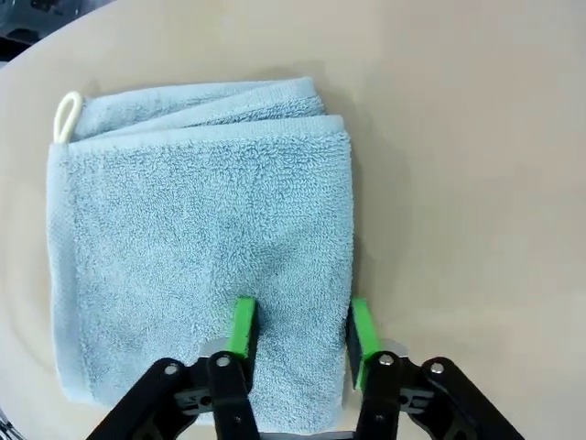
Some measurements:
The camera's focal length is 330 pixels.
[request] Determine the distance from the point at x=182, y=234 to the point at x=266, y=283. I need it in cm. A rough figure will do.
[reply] 4 cm
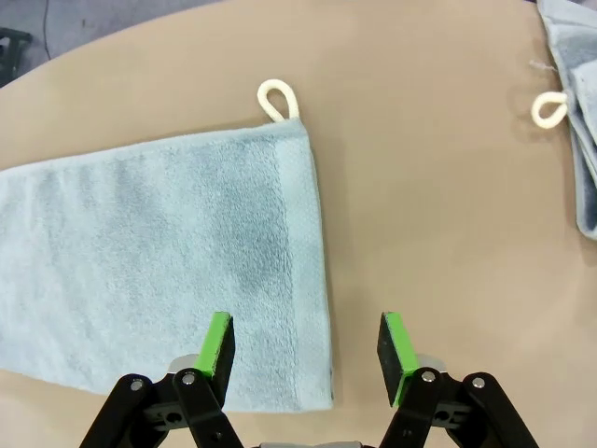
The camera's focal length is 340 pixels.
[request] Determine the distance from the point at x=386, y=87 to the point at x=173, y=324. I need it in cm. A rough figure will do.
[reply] 20 cm
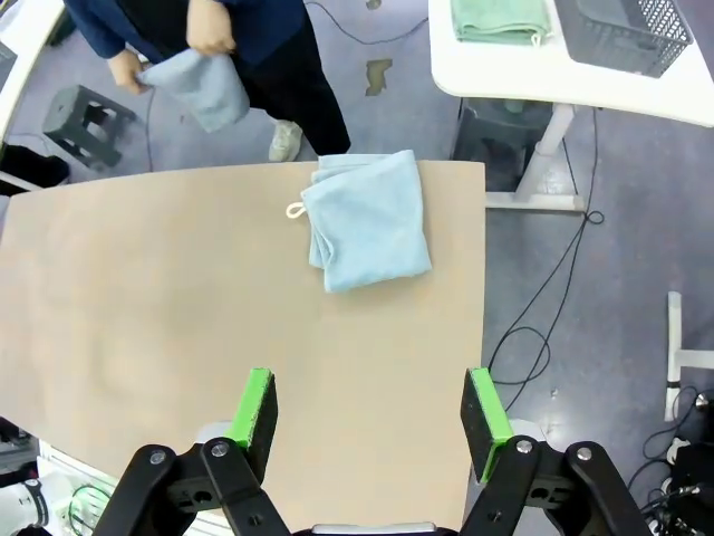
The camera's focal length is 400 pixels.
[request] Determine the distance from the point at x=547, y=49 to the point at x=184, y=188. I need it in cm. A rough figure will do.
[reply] 70 cm
